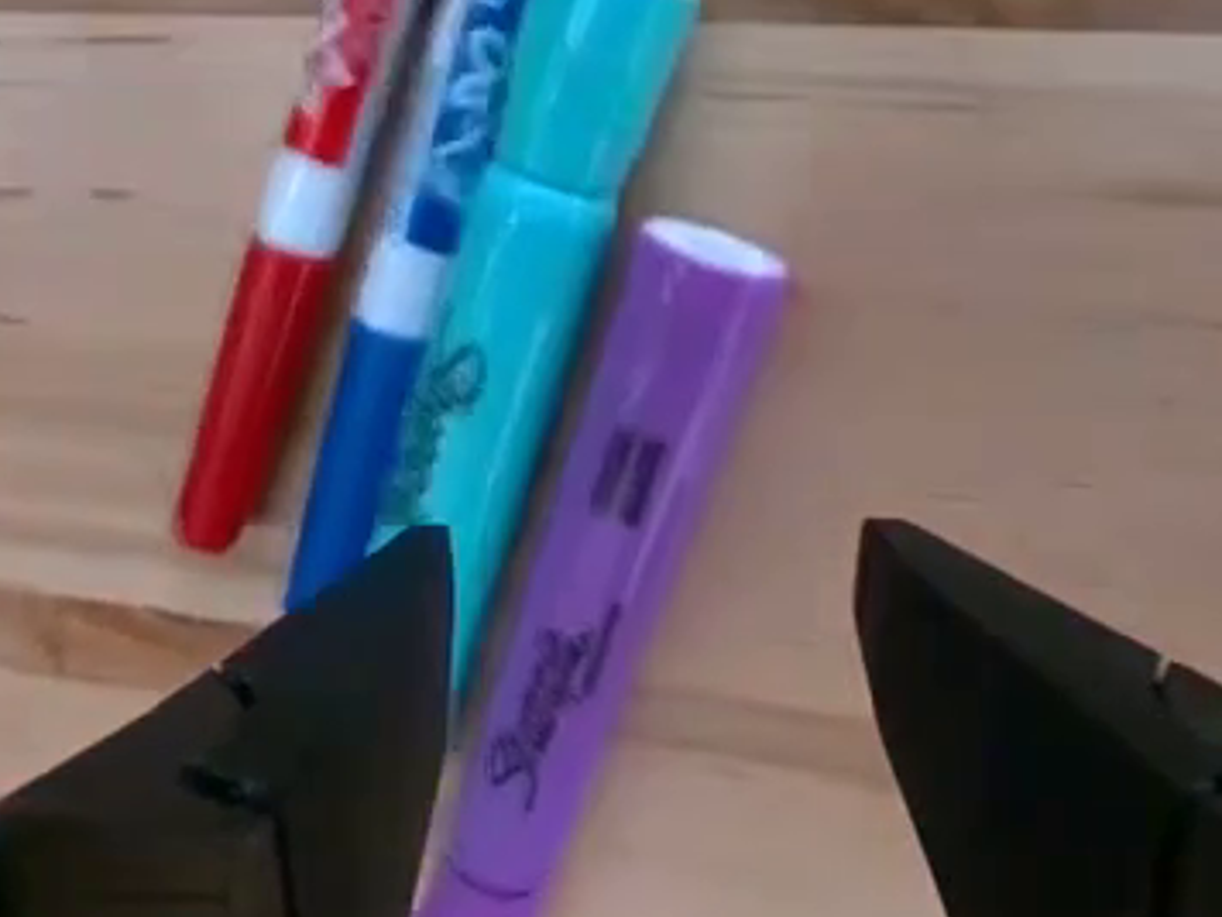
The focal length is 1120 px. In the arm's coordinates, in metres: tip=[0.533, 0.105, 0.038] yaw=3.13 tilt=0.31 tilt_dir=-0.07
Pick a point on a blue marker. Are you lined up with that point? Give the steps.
Blue marker: pixel (441, 204)
Going straight down, the gripper lands at: (711, 473)
Error right in the image ≈ -0.033 m
Error up in the image ≈ 0.030 m
Image right, in the arm's axes = (cos(yaw), sin(yaw)) = (cos(3.13), sin(3.13)) = (-1.000, 0.012)
Image up, in the arm's axes = (-sin(yaw), cos(yaw)) = (-0.012, -1.000)
Move = error right × image right + error up × image up = -0.033 × (-1.000, 0.012) + 0.030 × (-0.012, -1.000) = (0.033, -0.030) m
New position = tip + move = (0.533, 0.105) + (0.033, -0.030) = (0.566, 0.075) m
Length of the move = √(0.033² + (-0.030)²) = 0.045 m
Lined up (within 0.02 m)? 0.045 ≥ 0.02, so no
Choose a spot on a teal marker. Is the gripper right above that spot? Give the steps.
Teal marker: pixel (540, 273)
Going straight down, the gripper lands at: (711, 473)
Error right in the image ≈ -0.020 m
Error up in the image ≈ 0.024 m
Image right, in the arm's axes = (cos(yaw), sin(yaw)) = (cos(3.13), sin(3.13)) = (-1.000, 0.012)
Image up, in the arm's axes = (-sin(yaw), cos(yaw)) = (-0.012, -1.000)
Move = error right × image right + error up × image up = -0.020 × (-1.000, 0.012) + 0.024 × (-0.012, -1.000) = (0.020, -0.024) m
New position = tip + move = (0.533, 0.105) + (0.020, -0.024) = (0.553, 0.081) m
Length of the move = √(0.020² + (-0.024)²) = 0.031 m
Lined up (within 0.02 m)? 0.031 ≥ 0.02, so no
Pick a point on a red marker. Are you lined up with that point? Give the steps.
Red marker: pixel (331, 149)
Going straight down, the gripper lands at: (711, 473)
Error right in the image ≈ -0.047 m
Error up in the image ≈ 0.035 m
Image right, in the arm's axes = (cos(yaw), sin(yaw)) = (cos(3.13), sin(3.13)) = (-1.000, 0.012)
Image up, in the arm's axes = (-sin(yaw), cos(yaw)) = (-0.012, -1.000)
Move = error right × image right + error up × image up = -0.047 × (-1.000, 0.012) + 0.035 × (-0.012, -1.000) = (0.047, -0.036) m
New position = tip + move = (0.533, 0.105) + (0.047, -0.036) = (0.580, 0.069) m
Length of the move = √(0.047² + (-0.036)²) = 0.059 m
Lined up (within 0.02 m)? 0.059 ≥ 0.02, so no
